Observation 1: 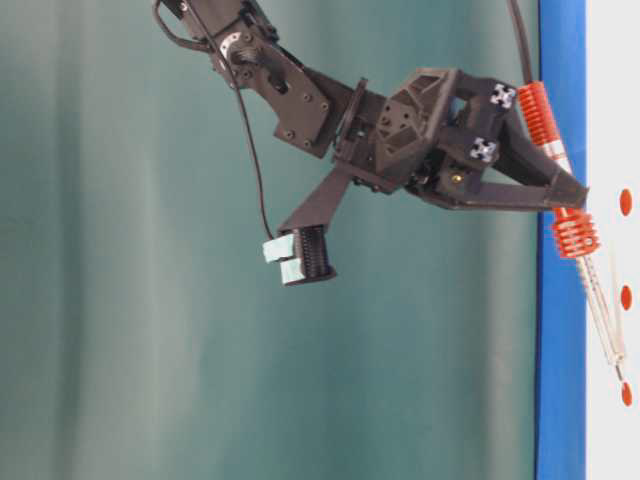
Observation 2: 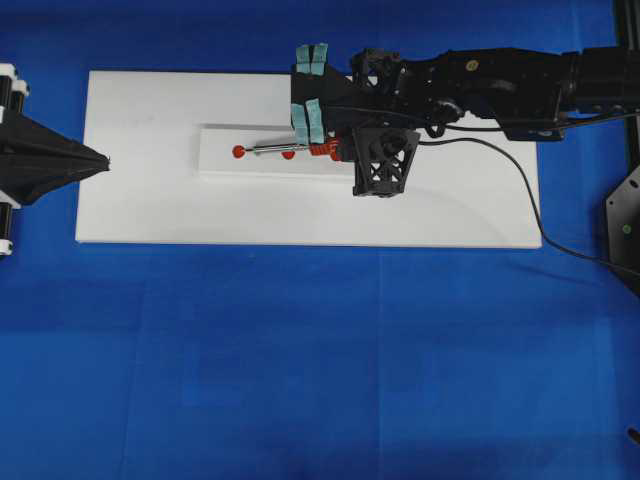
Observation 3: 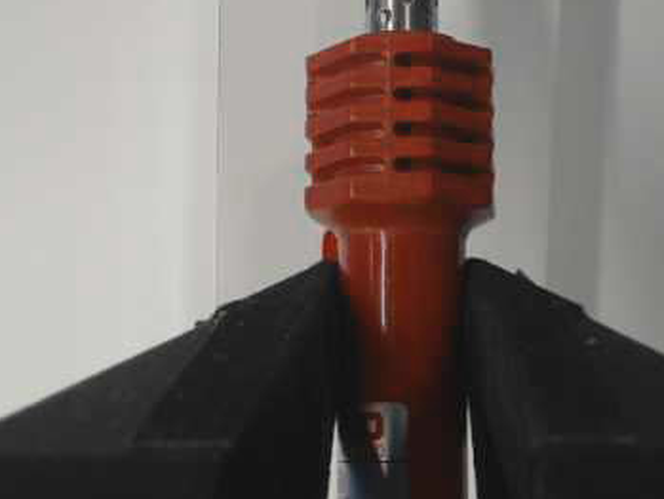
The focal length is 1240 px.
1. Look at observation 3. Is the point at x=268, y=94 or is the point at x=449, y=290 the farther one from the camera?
point at x=268, y=94
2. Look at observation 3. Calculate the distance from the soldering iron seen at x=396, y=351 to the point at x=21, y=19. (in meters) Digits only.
0.114
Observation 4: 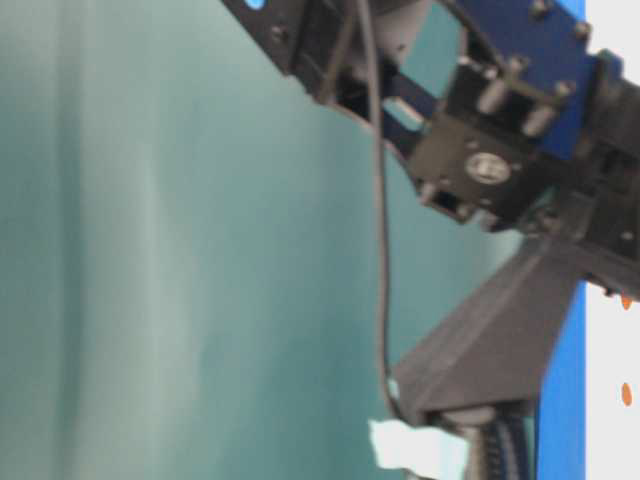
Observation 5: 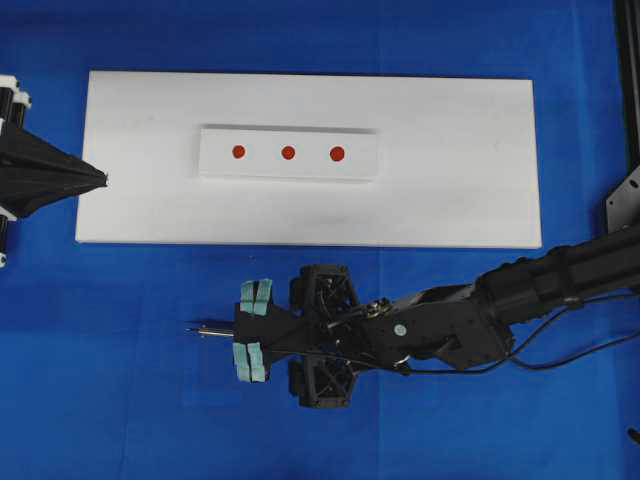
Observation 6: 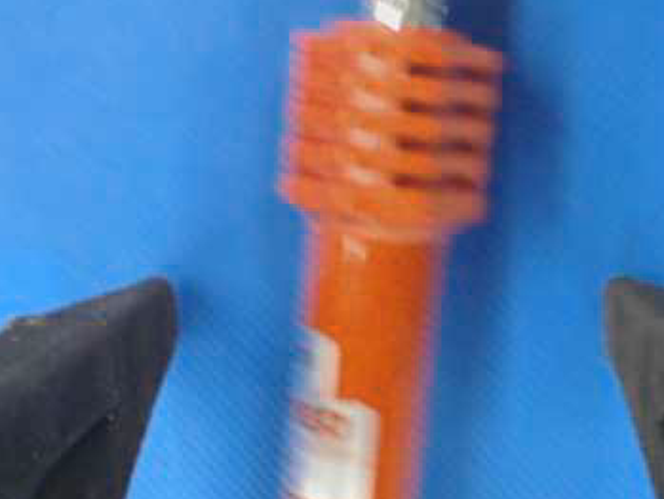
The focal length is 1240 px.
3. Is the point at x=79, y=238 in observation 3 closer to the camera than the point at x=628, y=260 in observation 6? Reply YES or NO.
NO.
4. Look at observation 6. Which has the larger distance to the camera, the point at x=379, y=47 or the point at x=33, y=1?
point at x=33, y=1
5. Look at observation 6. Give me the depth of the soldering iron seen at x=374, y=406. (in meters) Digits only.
0.136
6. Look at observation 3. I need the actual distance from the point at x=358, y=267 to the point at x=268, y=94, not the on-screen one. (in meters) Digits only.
0.074
